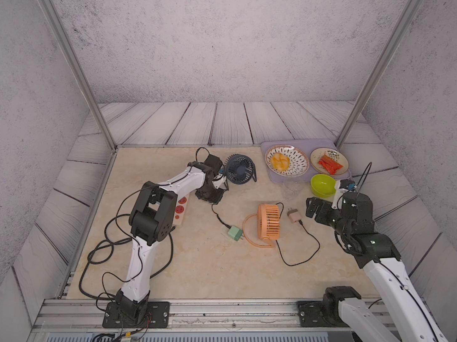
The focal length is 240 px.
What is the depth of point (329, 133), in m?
1.220
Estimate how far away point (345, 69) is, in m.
0.963
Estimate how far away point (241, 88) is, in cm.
102.4
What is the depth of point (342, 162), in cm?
113.6
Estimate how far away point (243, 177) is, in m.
1.029
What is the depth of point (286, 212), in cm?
98.0
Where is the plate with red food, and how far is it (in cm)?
(326, 161), 113.1 cm
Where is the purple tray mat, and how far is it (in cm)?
(309, 146), 122.0 cm
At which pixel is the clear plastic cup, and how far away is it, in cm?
(292, 187), 103.8 cm
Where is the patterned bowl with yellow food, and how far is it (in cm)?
(287, 160), 112.2 cm
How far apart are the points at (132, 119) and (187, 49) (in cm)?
44.2
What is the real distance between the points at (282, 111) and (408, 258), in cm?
73.7
